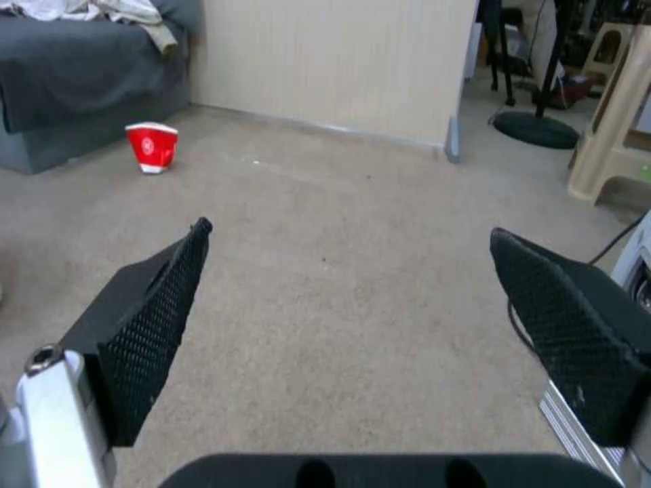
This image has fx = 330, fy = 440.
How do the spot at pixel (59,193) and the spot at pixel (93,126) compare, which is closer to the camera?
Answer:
spot at pixel (59,193)
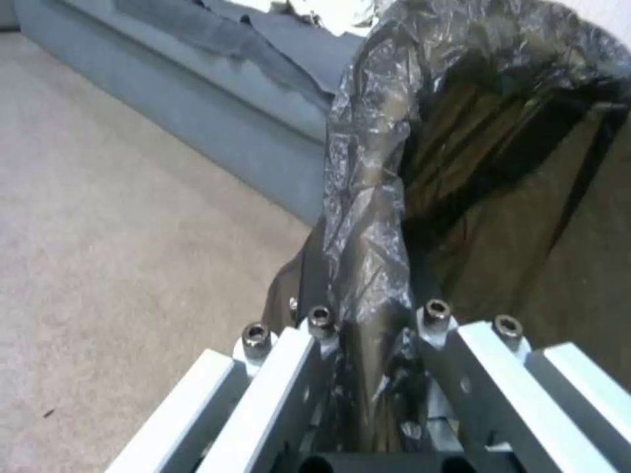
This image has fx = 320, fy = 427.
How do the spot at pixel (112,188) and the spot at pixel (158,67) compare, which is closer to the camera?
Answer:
spot at pixel (112,188)
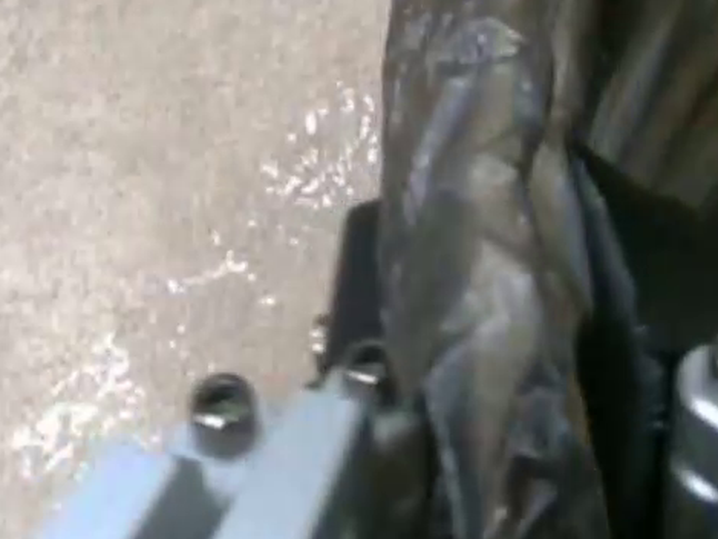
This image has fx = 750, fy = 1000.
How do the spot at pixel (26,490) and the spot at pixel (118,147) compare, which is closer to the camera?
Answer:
spot at pixel (26,490)
